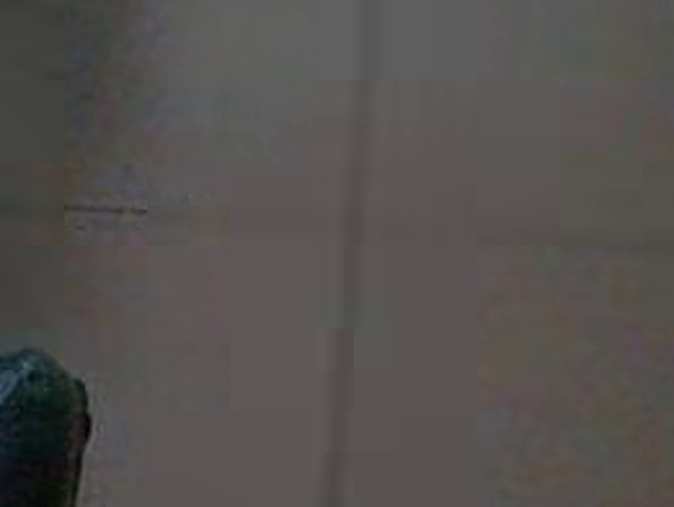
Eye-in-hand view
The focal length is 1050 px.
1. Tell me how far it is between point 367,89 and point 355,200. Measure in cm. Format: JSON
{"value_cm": 9.0}
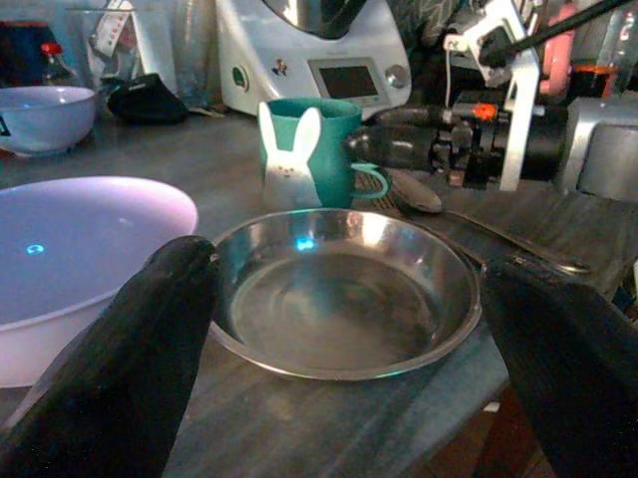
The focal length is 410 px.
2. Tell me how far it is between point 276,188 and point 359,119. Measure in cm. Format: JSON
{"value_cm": 8.0}
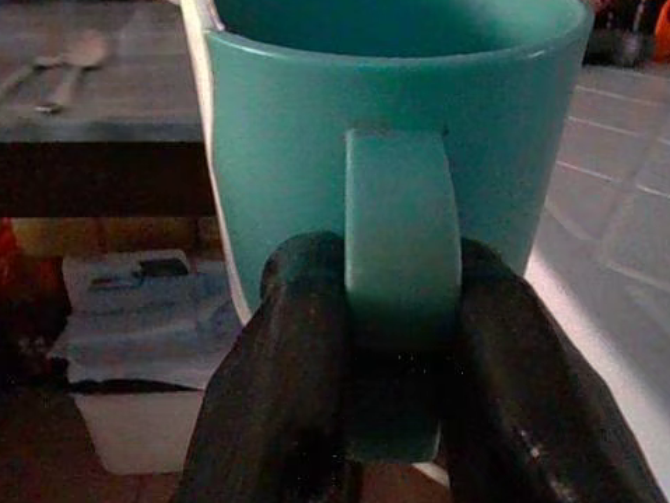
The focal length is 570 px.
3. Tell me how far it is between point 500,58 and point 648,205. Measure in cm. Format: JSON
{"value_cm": 26.7}
